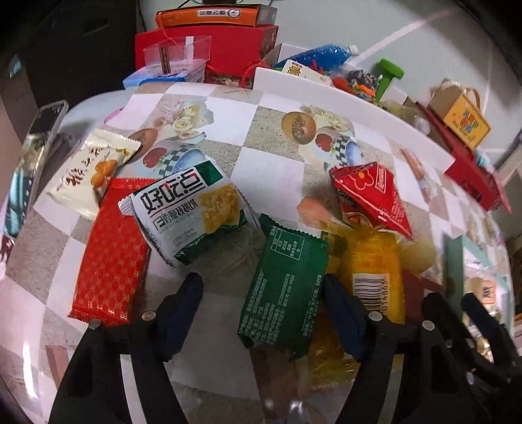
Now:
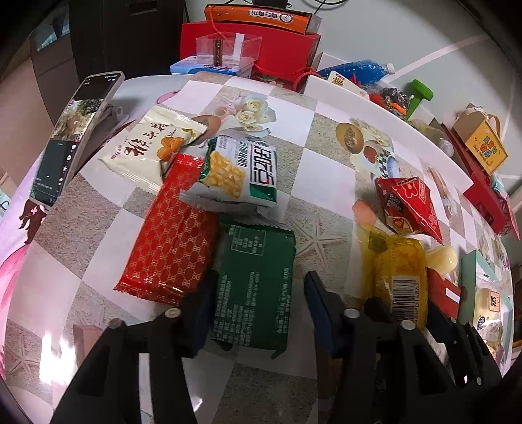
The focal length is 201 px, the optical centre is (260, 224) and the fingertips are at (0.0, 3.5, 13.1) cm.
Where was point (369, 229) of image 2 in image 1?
[320, 229]
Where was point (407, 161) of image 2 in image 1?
[372, 145]
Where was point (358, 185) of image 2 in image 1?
[307, 179]
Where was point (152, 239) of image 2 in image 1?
[90, 266]
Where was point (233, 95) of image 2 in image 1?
[173, 102]
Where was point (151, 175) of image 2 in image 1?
[88, 202]
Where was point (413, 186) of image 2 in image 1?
[367, 174]
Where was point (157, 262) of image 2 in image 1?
[94, 287]
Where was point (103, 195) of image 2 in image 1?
[54, 226]
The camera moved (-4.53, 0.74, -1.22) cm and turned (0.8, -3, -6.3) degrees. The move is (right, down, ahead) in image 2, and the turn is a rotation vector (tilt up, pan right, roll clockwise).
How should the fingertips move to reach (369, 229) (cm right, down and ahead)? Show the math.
Match in image 1: (320, 229)
Lens distortion: too large to triangulate
Depth ≈ 16.6 cm
Right of the camera ≈ 10.1 cm
Down from the camera ≈ 0.4 cm
From the fingertips = (right, down, depth) - fingertips = (10.1, 0.4, 16.6) - (0.0, 3.5, 13.1) = (10.1, -3.1, 3.5) cm
Between the fingers? no
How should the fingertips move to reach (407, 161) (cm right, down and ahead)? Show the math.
Match in image 1: (372, 145)
Lens distortion: too large to triangulate
Depth ≈ 22.1 cm
Right of the camera ≈ 21.1 cm
Down from the camera ≈ -9.0 cm
From the fingertips = (right, down, depth) - fingertips = (21.1, -9.0, 22.1) - (0.0, 3.5, 13.1) = (21.1, -12.5, 9.0) cm
Between the fingers? no
